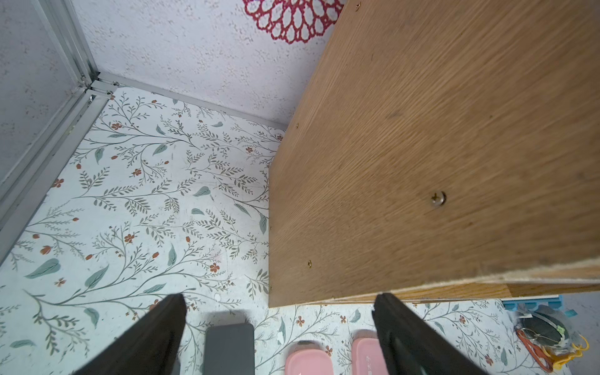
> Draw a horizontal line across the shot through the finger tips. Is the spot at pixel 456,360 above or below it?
below
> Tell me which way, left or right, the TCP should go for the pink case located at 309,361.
right
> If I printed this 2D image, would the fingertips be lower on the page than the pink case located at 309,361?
no
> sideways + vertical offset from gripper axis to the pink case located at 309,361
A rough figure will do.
right 1 inch, down 11 inches
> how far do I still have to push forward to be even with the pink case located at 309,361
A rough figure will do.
4 inches
